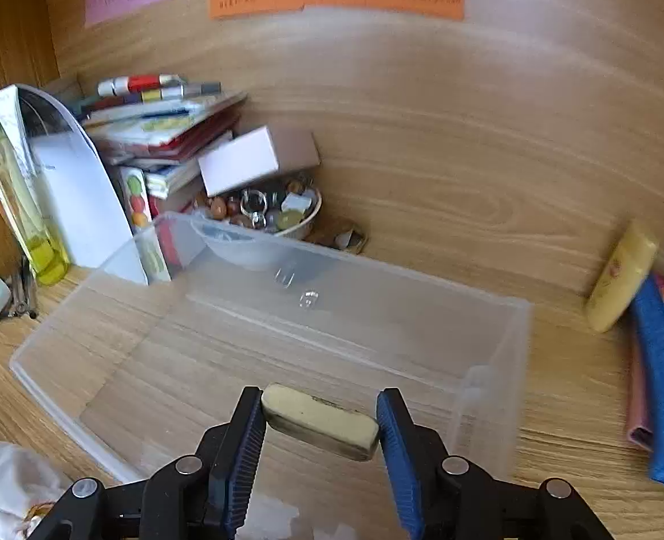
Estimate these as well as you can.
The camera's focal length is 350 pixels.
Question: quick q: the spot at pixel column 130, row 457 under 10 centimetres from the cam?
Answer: No.

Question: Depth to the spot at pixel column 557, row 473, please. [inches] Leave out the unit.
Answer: 6.4

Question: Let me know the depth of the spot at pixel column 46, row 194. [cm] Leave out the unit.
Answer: 27.4

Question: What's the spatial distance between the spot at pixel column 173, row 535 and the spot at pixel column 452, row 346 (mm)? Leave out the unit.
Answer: 195

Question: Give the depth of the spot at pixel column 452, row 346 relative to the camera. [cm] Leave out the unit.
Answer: 21.1

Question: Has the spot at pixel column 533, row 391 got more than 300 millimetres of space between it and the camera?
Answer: No.

